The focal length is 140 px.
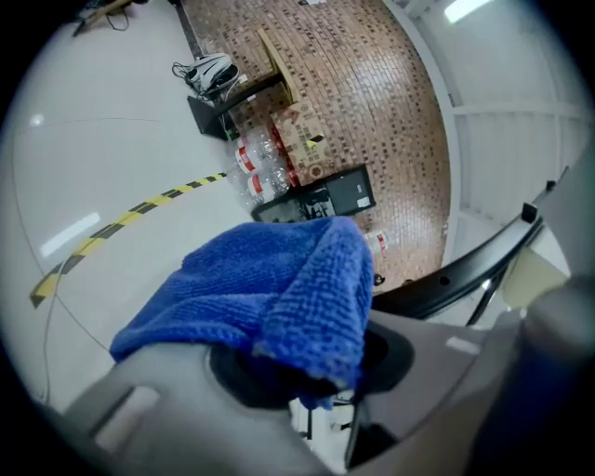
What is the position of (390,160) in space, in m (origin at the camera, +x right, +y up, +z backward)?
(0.898, 0.805, -1.218)

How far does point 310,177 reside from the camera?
0.953m

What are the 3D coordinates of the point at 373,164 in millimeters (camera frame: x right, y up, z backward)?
(699, 749, -1250)

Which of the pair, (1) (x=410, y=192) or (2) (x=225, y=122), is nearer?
(2) (x=225, y=122)

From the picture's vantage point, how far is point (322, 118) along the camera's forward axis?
3.516 feet

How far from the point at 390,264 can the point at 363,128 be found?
177.2 centimetres

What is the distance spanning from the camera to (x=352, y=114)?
1043 millimetres

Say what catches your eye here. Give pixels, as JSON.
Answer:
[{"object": "cloth", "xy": [271, 288]}]

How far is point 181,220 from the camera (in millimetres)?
477

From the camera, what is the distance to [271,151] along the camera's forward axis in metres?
0.862

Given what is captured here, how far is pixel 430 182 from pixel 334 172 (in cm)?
136.8

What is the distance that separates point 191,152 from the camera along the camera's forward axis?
23.70 inches

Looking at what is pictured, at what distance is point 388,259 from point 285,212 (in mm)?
1606

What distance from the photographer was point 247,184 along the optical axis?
0.935 meters

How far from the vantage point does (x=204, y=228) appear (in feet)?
1.957

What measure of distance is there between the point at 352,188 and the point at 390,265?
148.6 centimetres

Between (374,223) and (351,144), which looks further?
(374,223)
